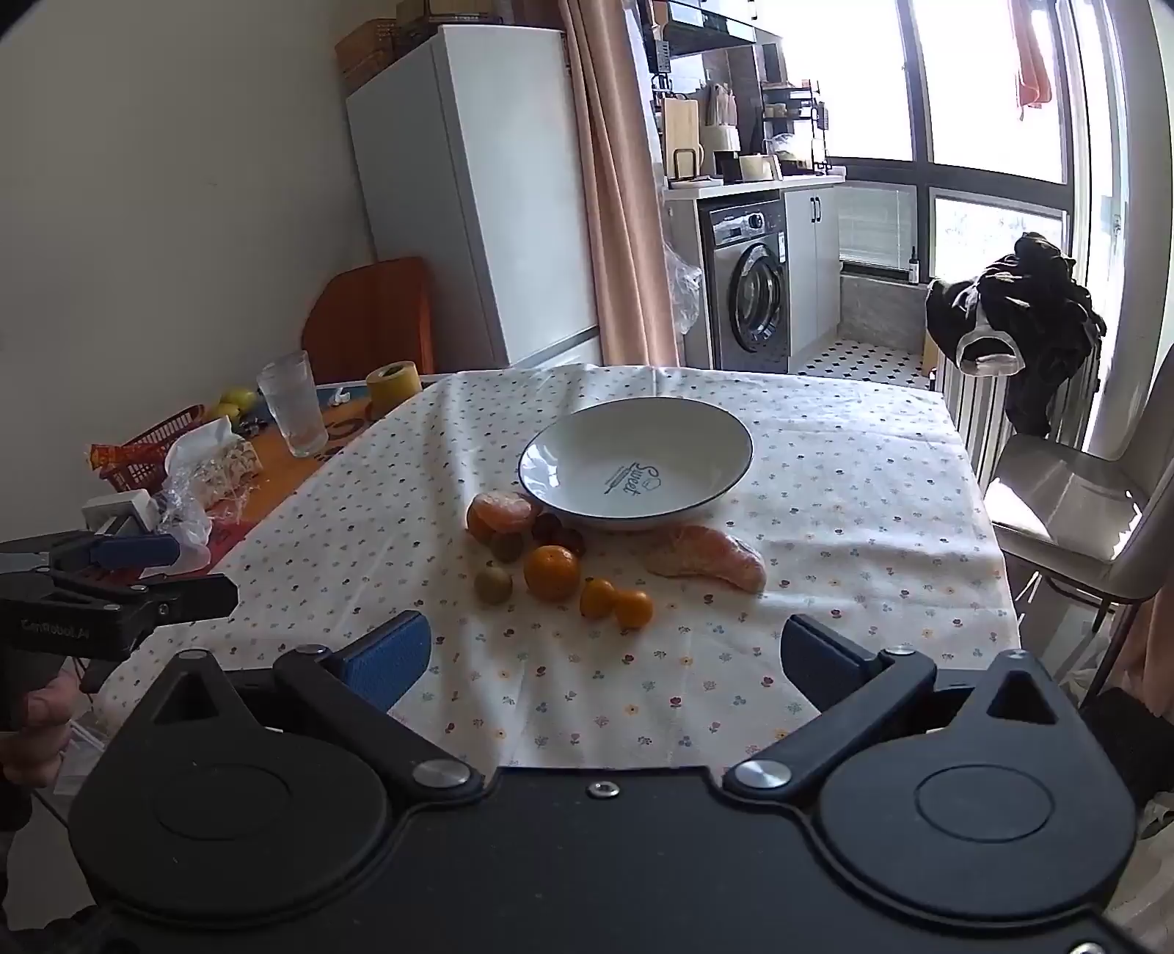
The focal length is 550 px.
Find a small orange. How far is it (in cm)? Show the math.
Position in the image: (552, 568)
Opposite edges: (523, 573), (579, 573)
Size in the image = 579 − 523 = 56 px
True size ≈ 4.0 cm
Distance = focal length × true size ÷ size in the image = 550 × 4.0 ÷ 56 = 39.3 cm
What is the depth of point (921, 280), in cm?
235.9
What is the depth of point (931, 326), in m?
1.110
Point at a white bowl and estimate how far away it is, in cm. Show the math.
Position in the image: (637, 461)
Opposite edges: (526, 490), (749, 434)
Size in the image = √((749 − 526)² + (490 − 434)²) = 230 px
True size ≈ 20.4 cm
Distance = focal length × true size ÷ size in the image = 550 × 20.4 ÷ 230 = 48.8 cm
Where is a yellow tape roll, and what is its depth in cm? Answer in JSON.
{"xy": [393, 382], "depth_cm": 75.3}
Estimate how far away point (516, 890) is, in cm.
3.9
